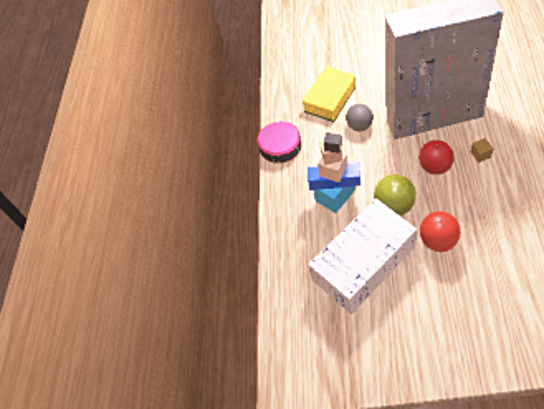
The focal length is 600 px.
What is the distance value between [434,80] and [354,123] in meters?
0.186

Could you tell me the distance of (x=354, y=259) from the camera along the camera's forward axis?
980mm

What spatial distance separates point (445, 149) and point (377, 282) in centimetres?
27.9

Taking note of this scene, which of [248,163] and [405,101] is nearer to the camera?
[405,101]

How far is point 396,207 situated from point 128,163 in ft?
1.818

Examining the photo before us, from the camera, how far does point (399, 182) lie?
3.392 ft

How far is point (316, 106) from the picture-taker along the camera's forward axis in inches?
47.49

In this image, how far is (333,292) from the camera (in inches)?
38.95

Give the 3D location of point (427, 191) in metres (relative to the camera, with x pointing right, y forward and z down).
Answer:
(0.292, 1.097, -0.023)

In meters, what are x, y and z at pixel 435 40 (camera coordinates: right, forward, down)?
(0.275, 0.965, -0.277)

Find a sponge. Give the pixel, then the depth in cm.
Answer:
[329, 93], 121.3 cm

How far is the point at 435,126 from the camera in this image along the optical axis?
116.3 cm

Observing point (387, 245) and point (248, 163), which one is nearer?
point (387, 245)

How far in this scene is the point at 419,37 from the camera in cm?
95.2

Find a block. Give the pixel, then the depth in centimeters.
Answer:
(324, 182), 105.8 centimeters

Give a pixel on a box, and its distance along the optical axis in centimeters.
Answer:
[440, 63], 101.4 centimeters

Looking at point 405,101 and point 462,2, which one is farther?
point 405,101

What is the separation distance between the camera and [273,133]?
3.887ft

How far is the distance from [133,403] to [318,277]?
45.2 cm

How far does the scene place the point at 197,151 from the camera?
1.810 meters
